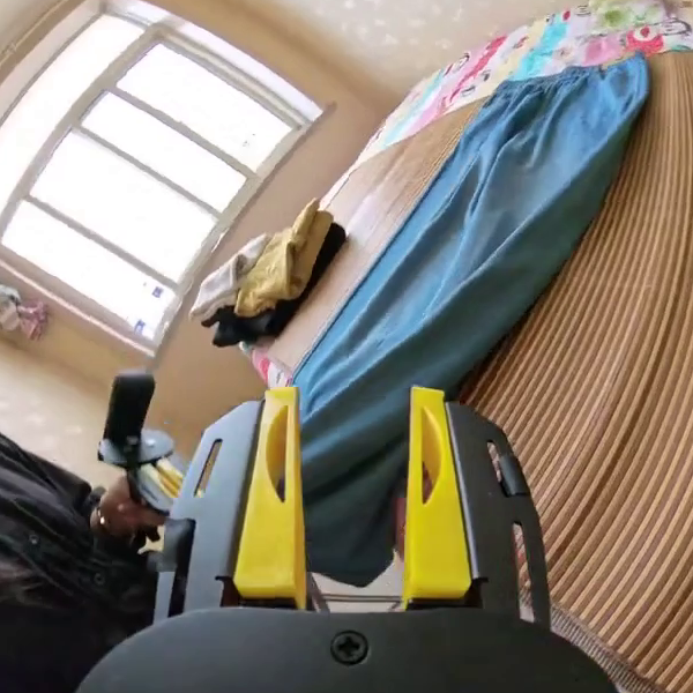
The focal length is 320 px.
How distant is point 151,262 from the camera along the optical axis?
1.660 meters

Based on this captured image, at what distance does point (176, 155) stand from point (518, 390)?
215.3cm

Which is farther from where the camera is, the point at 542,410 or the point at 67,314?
the point at 67,314

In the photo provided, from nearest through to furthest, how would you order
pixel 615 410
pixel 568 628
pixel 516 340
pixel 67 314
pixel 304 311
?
pixel 568 628
pixel 615 410
pixel 516 340
pixel 304 311
pixel 67 314

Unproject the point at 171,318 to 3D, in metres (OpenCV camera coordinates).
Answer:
(-0.976, -0.184, 1.667)

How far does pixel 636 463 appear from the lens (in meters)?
0.133

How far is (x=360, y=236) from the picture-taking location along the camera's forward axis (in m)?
0.708

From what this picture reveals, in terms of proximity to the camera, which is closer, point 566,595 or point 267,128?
point 566,595

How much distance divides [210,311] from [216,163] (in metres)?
1.351

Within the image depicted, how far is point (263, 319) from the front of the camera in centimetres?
75.2

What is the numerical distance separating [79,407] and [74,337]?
1.553ft

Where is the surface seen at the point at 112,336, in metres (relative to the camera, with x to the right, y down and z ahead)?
(-1.263, -0.098, 1.493)

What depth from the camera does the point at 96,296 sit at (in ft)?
5.072

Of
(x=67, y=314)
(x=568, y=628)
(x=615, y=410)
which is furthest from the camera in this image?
(x=67, y=314)

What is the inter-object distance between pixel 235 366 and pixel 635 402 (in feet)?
6.234

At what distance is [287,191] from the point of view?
5.738ft

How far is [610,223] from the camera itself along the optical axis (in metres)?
0.229

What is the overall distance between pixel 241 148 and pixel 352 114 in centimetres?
69.4

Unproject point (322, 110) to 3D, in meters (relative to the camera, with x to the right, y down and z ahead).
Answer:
(-0.142, -1.429, 1.689)

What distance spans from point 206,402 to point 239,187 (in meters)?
1.302

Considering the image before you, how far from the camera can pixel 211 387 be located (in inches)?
71.87

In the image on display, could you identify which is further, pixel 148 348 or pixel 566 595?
pixel 148 348

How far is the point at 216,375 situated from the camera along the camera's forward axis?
1825 mm
